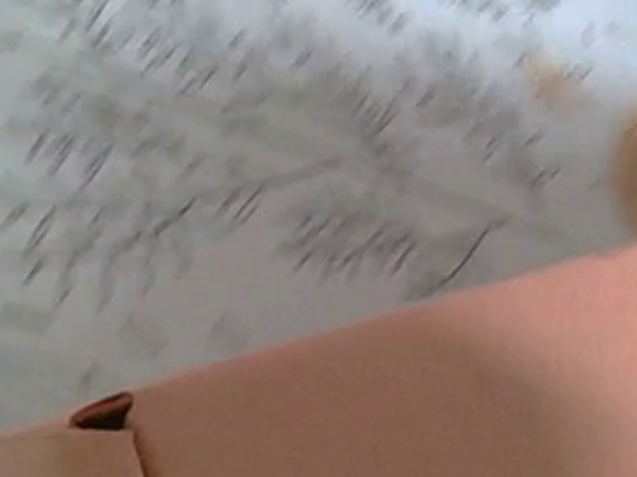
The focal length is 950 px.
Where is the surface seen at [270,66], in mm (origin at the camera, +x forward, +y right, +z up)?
(189, -9, 33)

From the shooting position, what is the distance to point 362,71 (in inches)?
7.87

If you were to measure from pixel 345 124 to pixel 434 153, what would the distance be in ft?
0.07

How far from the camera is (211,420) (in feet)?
0.27

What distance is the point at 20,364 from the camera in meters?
0.15

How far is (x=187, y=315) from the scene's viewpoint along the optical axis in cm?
16.3

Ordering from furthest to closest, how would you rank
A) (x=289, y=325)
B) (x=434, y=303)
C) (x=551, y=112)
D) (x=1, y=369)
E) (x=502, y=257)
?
(x=551, y=112) → (x=502, y=257) → (x=289, y=325) → (x=1, y=369) → (x=434, y=303)

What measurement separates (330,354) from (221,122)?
3.94 inches

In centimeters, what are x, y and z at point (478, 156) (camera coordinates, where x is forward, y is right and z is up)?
(20.7, 3.5, 1.7)

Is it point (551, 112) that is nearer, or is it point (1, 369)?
point (1, 369)

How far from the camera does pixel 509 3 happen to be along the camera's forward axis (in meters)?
0.23

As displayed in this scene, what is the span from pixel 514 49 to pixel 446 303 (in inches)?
5.60

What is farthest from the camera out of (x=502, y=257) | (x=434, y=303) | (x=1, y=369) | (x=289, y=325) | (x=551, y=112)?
(x=551, y=112)

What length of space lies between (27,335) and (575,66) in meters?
0.15

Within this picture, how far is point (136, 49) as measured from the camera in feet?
0.58

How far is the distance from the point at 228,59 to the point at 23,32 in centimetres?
3.8

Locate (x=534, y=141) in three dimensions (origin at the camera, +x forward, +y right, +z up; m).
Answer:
(0.217, 0.049, 0.022)

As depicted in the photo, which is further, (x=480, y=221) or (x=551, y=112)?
(x=551, y=112)

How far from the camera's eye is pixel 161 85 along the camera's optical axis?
0.18 metres

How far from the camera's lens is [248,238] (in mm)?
174

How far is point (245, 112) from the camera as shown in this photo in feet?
0.60

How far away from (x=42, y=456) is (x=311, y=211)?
10.6cm

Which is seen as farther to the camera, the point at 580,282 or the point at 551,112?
the point at 551,112
